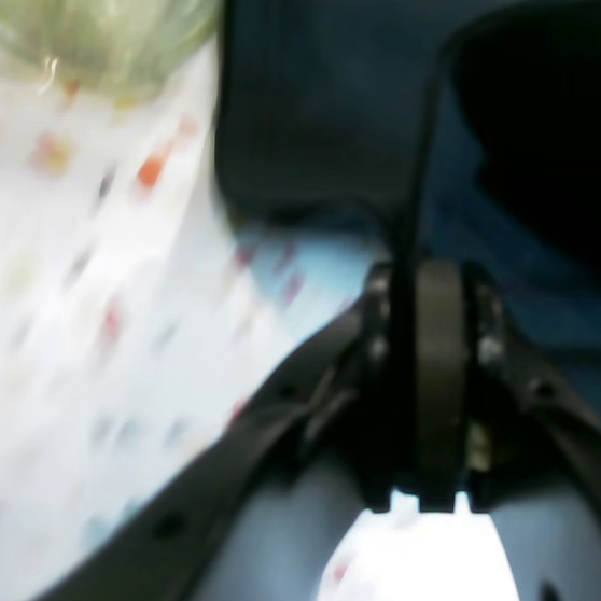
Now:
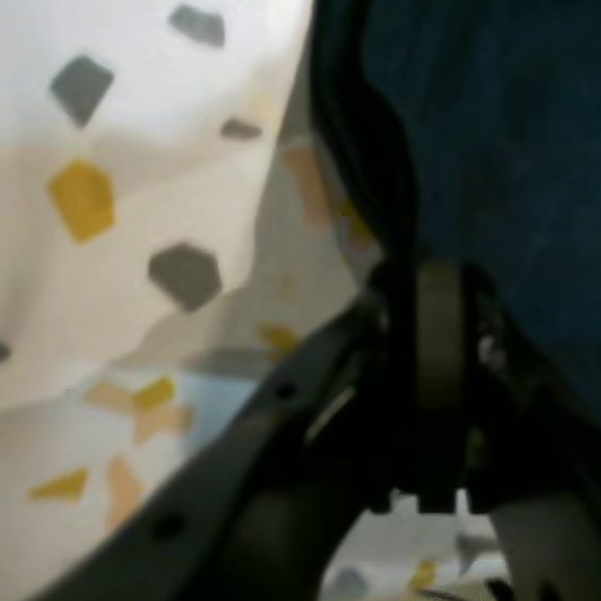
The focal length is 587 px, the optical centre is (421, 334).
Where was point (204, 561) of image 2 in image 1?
on the gripper
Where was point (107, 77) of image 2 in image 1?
out of view
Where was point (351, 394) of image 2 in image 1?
on the gripper
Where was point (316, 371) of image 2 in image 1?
on the gripper
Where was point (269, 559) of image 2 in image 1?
on the gripper
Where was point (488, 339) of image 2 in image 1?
on the gripper
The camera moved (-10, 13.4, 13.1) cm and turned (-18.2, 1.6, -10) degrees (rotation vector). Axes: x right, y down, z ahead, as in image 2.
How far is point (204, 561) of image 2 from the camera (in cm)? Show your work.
Match in image 1: it moves with the camera, so can't triangulate
Depth by eye: about 5.8 cm
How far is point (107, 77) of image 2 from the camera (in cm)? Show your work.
Match in image 1: out of view, so can't triangulate
Depth by eye: about 10.9 cm
